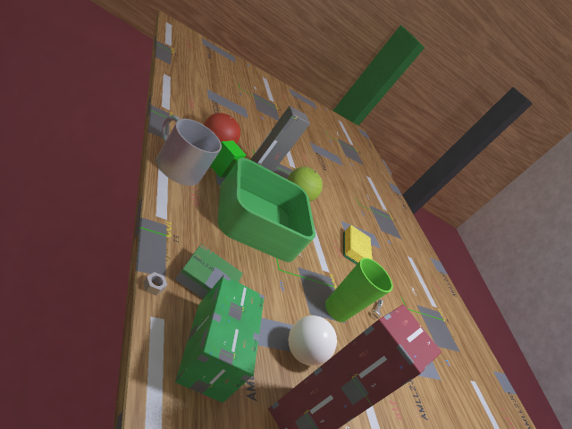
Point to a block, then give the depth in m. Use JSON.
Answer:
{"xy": [227, 158], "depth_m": 0.854}

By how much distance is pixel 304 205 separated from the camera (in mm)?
878

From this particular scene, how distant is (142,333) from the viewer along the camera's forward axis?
0.526 metres

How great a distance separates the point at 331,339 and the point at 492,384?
0.546 metres

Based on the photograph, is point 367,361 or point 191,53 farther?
point 191,53

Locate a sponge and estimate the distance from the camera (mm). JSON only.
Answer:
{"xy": [356, 245], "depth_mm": 955}

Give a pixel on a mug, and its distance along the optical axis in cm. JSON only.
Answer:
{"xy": [185, 155], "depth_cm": 74.4}

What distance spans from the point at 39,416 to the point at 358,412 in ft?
3.315

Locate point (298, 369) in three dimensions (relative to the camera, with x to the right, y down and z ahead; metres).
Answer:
(0.018, 0.230, 0.637)

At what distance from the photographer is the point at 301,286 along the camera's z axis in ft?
2.567

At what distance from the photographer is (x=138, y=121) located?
231.5cm

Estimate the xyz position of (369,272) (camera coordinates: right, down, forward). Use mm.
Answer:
(152, 105, 777)

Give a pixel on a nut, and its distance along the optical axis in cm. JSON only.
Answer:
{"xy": [152, 286], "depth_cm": 56.7}

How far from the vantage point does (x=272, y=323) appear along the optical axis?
67.1cm

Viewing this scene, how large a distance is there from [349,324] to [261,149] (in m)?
0.405

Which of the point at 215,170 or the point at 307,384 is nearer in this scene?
the point at 307,384

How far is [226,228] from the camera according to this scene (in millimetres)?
749

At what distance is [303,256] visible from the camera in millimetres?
853

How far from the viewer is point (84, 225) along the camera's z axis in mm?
1621

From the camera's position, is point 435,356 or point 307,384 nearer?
point 435,356

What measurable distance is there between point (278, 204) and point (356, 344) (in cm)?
48.8
